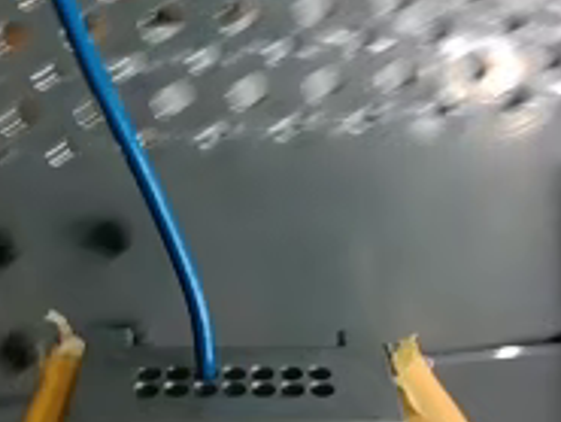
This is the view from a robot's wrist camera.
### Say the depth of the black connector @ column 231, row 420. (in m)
The distance from the camera to the black connector @ column 231, row 420 is 0.114m.

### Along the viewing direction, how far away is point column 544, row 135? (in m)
Point column 544, row 135 appears at a camera distance of 0.254m.

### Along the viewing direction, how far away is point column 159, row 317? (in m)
The depth at point column 159, row 317 is 0.249m.

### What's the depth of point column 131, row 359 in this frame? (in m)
Measured from the camera, point column 131, row 359 is 0.127m away.

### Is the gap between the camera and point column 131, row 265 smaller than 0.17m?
no

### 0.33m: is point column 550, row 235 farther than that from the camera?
no

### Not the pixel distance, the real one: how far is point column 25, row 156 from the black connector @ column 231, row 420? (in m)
In the real scene, point column 25, row 156 and the black connector @ column 231, row 420 are separated by 0.142m, point to point.

